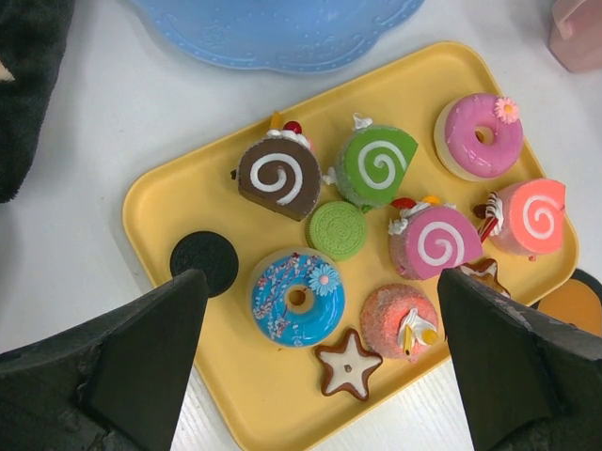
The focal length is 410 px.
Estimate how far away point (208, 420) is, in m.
0.278
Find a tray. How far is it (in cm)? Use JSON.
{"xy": [261, 378], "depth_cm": 28.5}
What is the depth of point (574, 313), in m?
0.339
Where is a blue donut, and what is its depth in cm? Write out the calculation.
Location: (299, 272)
Edge pixels: (291, 252), (303, 346)
Size in pixels = √((303 - 291)² + (346 - 252)²) = 95 px
Physical size ≈ 6.2 cm
Depth = focal length × physical size / size in pixels = 410 × 6.2 / 95 = 26.8 cm
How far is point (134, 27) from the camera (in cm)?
30.0
